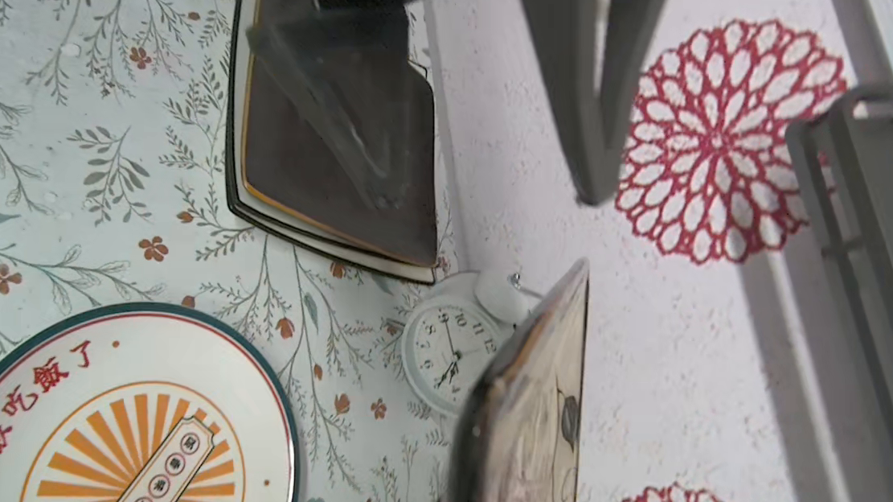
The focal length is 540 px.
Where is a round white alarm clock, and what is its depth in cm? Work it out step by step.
Location: (444, 347)
Edges: (413, 391), (499, 270)
Size in pixels = sqrt((499 - 413)^2 + (391 - 270)^2) = 148 px
Actual size ≈ 13.2 cm
Depth = focal length * actual size / size in pixels = 540 * 13.2 / 148 = 48.2 cm
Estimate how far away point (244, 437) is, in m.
0.341
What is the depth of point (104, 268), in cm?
32.3
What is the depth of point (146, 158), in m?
0.358
